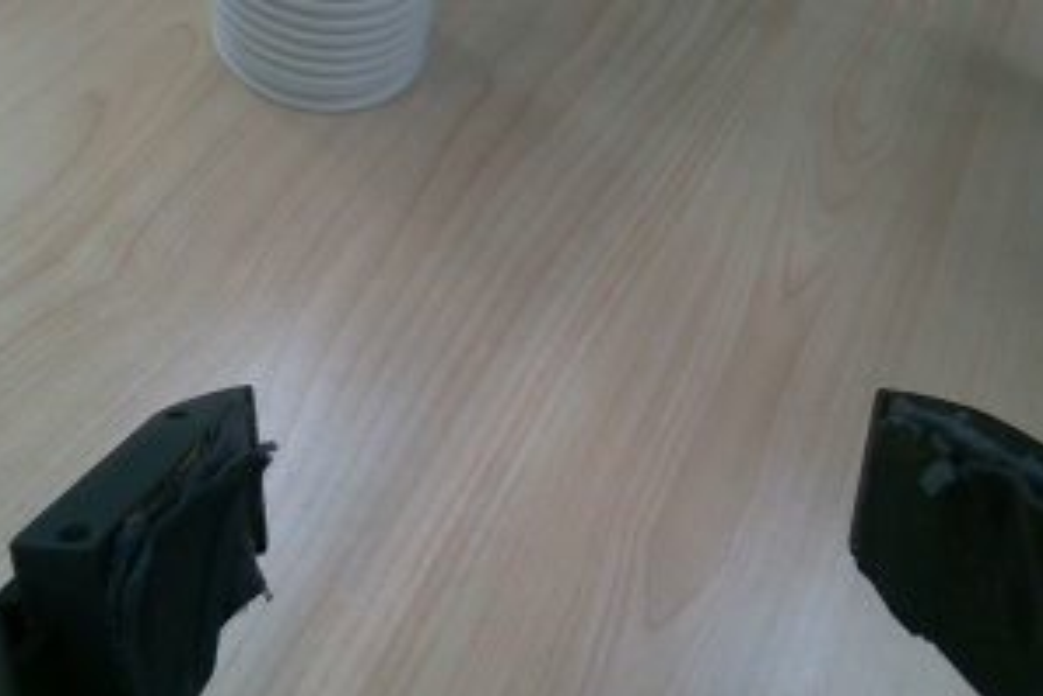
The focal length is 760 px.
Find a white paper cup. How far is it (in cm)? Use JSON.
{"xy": [327, 54], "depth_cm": 23.0}
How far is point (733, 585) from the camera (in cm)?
21.2
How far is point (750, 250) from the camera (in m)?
0.264
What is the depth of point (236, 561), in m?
0.084
